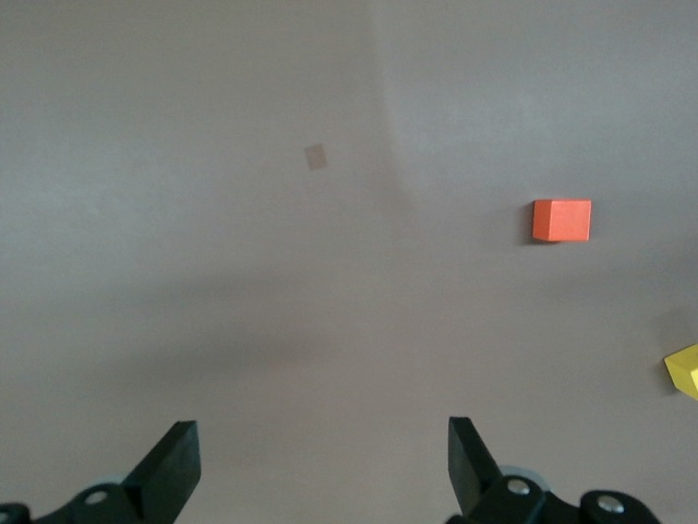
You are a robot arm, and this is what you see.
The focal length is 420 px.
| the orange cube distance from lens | 20 in. |
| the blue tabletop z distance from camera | Not found. |
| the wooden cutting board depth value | Not found. |
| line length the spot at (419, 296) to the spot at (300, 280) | 6 in. |
